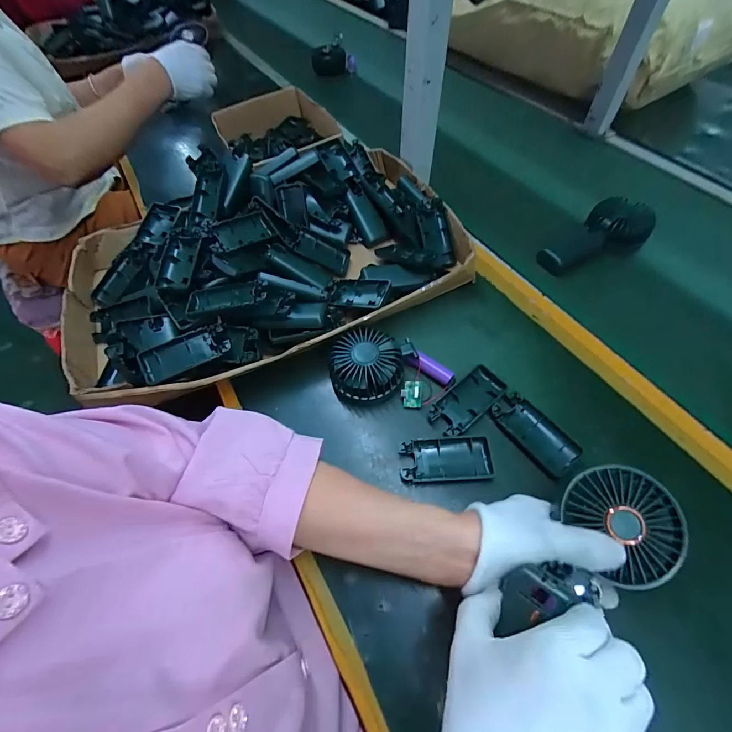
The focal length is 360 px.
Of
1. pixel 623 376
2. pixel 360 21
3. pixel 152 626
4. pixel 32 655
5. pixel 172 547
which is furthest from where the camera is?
pixel 360 21

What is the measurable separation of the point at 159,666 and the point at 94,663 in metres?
0.030

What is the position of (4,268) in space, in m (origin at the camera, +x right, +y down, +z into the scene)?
(-0.880, -0.236, 0.880)

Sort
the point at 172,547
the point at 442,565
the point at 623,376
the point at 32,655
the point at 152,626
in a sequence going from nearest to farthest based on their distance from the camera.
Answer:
the point at 32,655, the point at 152,626, the point at 172,547, the point at 442,565, the point at 623,376

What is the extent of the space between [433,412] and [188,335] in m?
0.294

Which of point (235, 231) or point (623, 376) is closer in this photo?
point (623, 376)

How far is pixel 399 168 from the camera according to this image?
57.8cm

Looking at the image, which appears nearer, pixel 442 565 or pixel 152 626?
pixel 152 626

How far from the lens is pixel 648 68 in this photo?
2.101 feet

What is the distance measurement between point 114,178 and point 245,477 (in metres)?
0.953

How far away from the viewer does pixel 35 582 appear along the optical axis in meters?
0.169

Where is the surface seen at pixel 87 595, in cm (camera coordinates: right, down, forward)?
(-14.0, 11.5, 18.1)

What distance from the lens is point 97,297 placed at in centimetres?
51.3

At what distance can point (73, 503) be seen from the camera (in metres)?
0.203

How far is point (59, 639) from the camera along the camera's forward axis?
0.163 meters

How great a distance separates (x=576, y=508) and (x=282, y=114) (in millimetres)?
796

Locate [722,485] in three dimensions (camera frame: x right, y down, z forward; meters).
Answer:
(0.351, 0.117, 0.356)

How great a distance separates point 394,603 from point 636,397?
340mm

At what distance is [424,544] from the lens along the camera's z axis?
271mm

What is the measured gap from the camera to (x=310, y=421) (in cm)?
43.9

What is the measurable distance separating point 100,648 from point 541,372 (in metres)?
0.443

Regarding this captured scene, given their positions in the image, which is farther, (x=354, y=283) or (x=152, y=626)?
(x=354, y=283)

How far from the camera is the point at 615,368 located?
1.387 feet
